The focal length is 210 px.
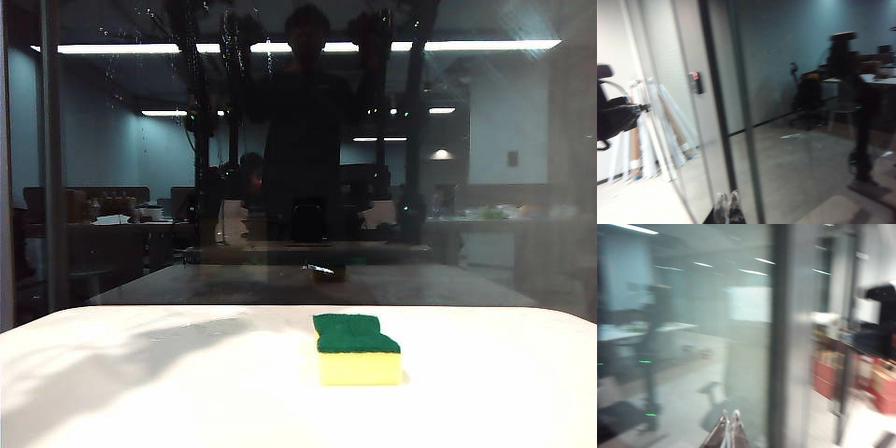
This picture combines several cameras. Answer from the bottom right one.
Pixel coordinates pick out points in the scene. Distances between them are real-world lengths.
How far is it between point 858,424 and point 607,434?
92.90 inches

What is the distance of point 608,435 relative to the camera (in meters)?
1.036

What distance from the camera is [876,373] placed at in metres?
2.681

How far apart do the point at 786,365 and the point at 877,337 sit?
1.508 feet

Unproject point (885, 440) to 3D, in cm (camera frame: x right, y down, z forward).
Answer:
(77.0, 59.6, 121.2)

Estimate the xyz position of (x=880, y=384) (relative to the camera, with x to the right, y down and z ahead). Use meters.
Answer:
(1.584, 0.589, 2.600)

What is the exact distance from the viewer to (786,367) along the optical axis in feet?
2.564

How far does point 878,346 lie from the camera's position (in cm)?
33.3

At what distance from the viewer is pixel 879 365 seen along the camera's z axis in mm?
2787

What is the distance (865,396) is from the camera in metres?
2.998

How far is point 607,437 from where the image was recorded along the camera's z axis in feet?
3.353

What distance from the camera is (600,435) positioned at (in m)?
1.003

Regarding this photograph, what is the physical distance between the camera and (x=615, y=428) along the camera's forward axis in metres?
1.084

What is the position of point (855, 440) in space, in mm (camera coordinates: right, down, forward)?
(1026, 1020, 2079)
